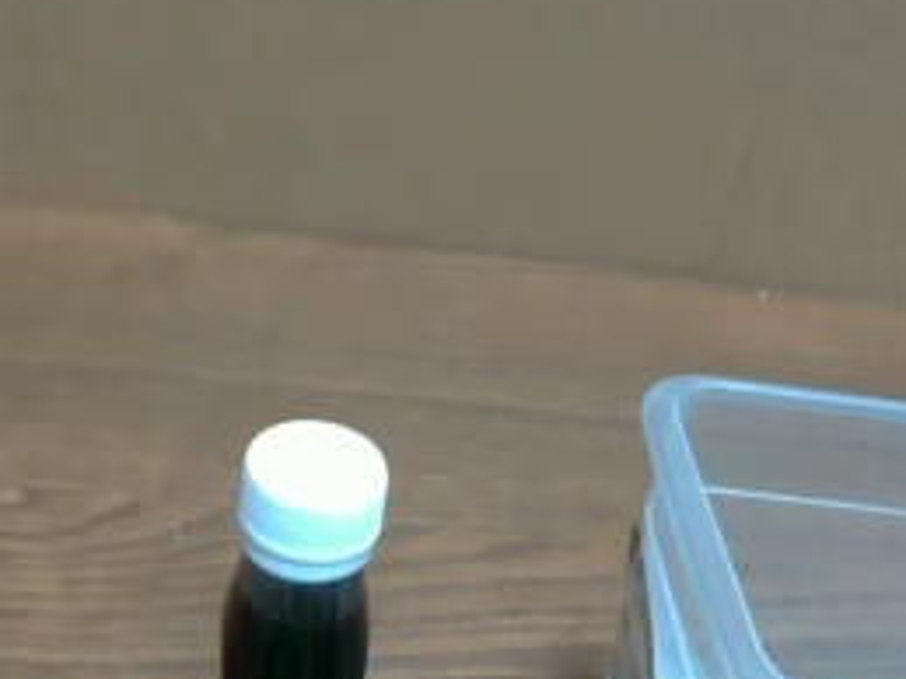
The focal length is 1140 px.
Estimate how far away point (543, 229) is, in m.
0.62
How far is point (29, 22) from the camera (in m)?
0.56
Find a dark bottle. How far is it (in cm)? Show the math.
Pixel: (313, 484)
Opposite edges: (226, 653), (365, 670)
Apparent size = sqrt((365 - 226)**2 + (670 - 653)**2) = 140 px
Actual size ~ 2.9 cm
Distance from the camera = focal length * actual size / apparent size = 1140 * 2.9 / 140 = 23.6 cm
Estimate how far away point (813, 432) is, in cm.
31.2
